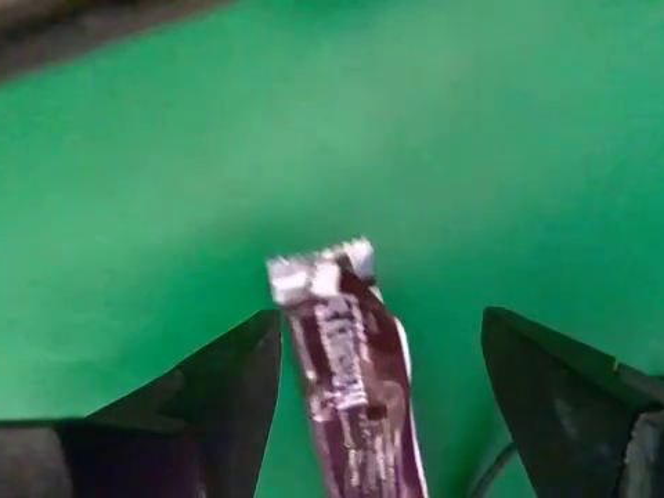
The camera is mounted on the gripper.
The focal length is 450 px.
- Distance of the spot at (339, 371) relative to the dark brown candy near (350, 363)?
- 0.004 metres
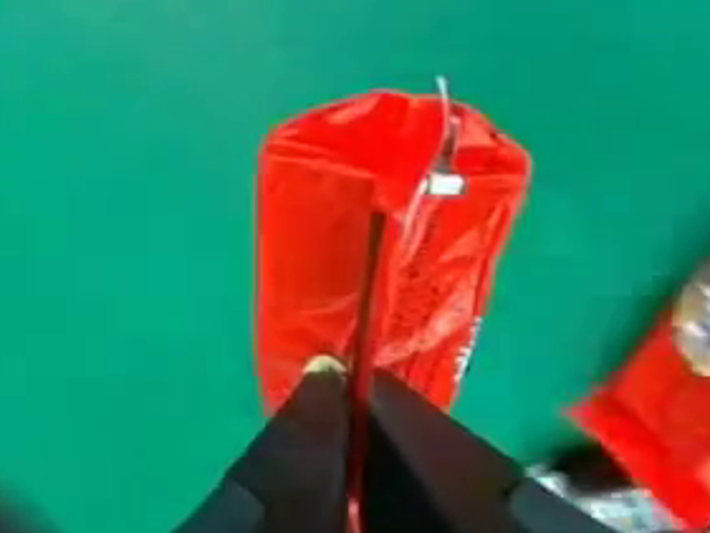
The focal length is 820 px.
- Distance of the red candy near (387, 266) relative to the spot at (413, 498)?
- 0.037 metres
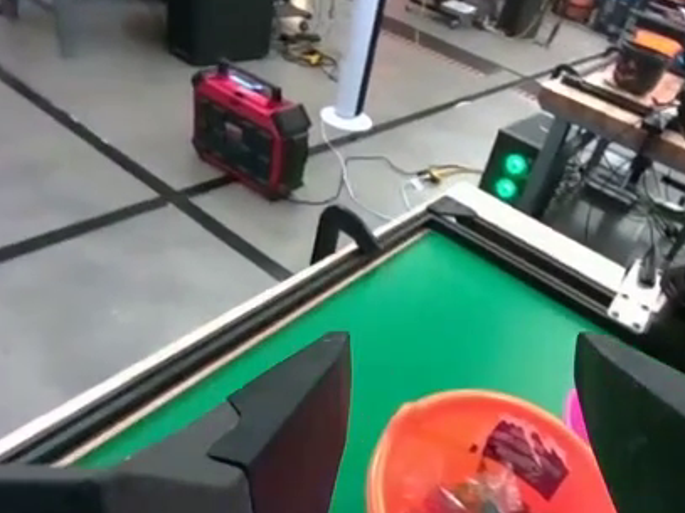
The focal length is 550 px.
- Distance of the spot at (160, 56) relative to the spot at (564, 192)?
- 2.546 metres
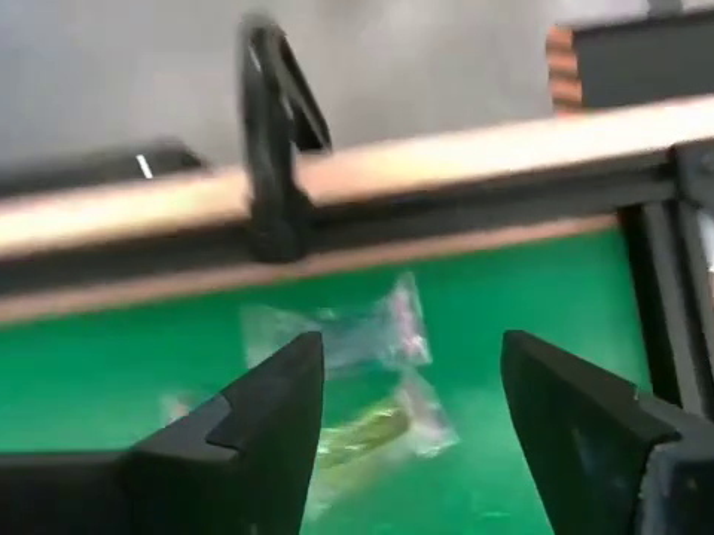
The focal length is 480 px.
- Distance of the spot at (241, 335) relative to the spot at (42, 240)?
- 0.097 metres
